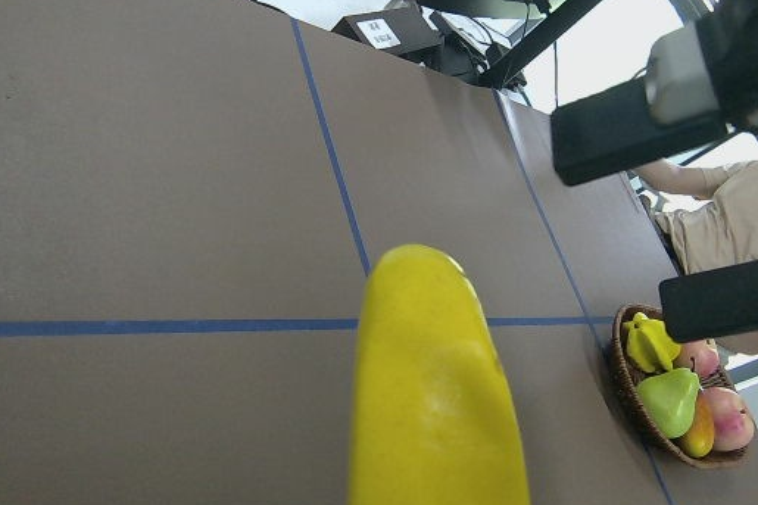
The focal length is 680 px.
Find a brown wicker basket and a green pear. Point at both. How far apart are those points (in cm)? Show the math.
Brown wicker basket: at (627, 376), depth ≈ 85.0 cm
Green pear: at (670, 393), depth ≈ 84.1 cm
Difference across the image ≈ 5.4 cm
Depth difference = 85.0 - 84.1 = 0.9 cm
Distance = √(difference across the image² + depth difference²) = √(5.4² + 0.9²) = 5.5 cm
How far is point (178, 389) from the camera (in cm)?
48.5
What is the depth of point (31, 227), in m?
0.472
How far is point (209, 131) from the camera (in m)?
0.634
